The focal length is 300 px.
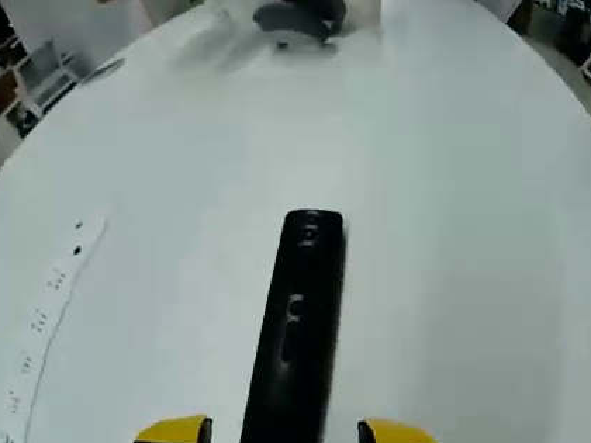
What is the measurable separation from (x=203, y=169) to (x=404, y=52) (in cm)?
33.1

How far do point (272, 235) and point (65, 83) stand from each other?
239.5cm

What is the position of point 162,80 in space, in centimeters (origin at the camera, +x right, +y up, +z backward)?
(-21.3, 24.1, -41.9)

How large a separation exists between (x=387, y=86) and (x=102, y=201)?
32.8 centimetres

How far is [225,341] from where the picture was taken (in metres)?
0.16

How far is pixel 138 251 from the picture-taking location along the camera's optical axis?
0.693ft

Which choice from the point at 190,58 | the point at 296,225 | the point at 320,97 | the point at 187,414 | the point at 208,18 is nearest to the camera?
the point at 187,414

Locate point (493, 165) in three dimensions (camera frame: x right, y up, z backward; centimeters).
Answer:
(17.0, 5.6, -21.5)

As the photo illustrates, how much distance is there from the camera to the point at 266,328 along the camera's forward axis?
0.508ft

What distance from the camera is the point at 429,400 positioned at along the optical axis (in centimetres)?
12.5

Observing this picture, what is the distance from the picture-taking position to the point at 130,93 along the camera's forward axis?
42.4 centimetres

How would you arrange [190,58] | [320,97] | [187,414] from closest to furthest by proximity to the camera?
[187,414], [320,97], [190,58]

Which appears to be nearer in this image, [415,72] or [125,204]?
[125,204]

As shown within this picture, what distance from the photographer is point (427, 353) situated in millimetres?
140

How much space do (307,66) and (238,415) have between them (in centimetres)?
38.1

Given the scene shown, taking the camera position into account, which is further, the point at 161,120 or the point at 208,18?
the point at 208,18

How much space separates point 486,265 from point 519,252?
0.112ft

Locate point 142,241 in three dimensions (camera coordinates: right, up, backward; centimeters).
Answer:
(-12.2, -1.2, -21.6)

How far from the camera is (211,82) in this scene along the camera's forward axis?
36.8 cm

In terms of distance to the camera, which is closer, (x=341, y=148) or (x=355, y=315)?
(x=355, y=315)

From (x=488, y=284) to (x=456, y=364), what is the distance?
0.06 m

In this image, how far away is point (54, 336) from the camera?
176mm

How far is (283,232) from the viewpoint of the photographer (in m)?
0.19
